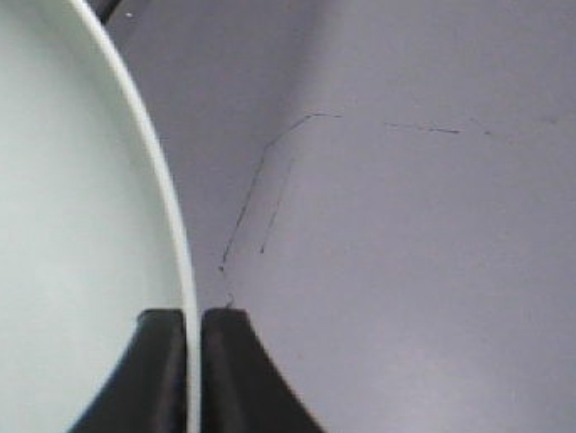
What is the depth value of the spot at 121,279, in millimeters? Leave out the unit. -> 149
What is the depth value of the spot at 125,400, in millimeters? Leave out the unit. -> 89
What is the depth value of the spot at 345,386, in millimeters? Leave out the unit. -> 1288
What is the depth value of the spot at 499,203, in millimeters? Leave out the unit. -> 1553
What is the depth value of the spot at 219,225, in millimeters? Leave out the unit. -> 1531
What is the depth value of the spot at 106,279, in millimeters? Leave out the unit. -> 149
